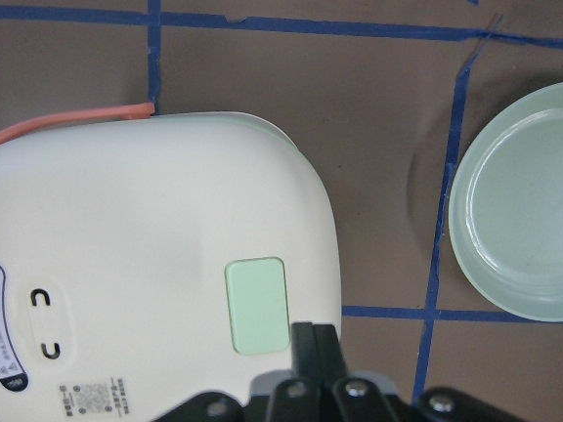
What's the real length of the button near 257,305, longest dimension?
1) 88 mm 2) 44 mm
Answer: 2)
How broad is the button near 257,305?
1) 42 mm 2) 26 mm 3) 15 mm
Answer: 2)
